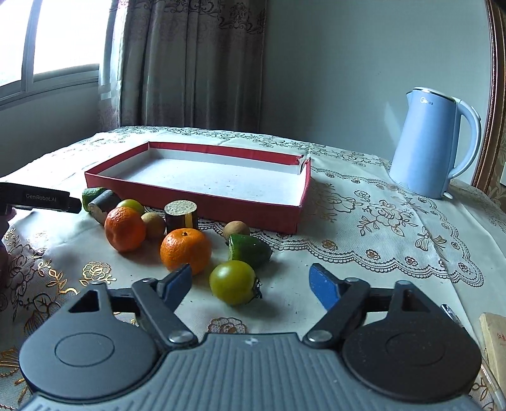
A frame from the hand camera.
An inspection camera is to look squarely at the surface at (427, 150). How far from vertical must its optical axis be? 82°
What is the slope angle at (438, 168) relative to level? 84°
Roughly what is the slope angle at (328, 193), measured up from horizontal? 0°
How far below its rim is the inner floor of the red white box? 0.032 meters
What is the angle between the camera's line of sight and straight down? 61°
